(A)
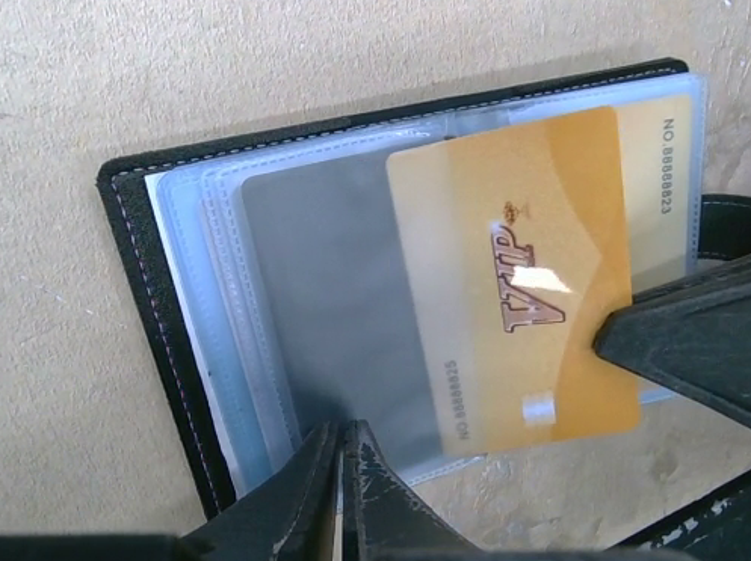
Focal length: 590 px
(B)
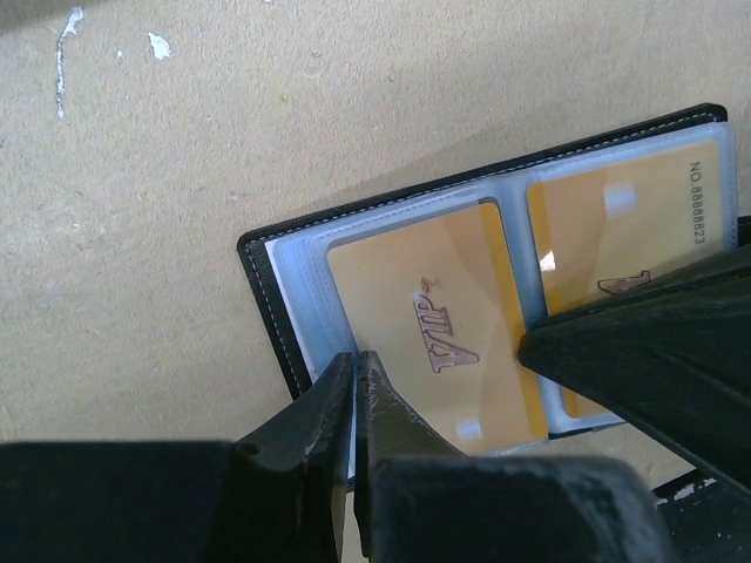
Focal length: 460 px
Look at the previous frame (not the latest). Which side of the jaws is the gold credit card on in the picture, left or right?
Right.
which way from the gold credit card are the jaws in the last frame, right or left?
Left.
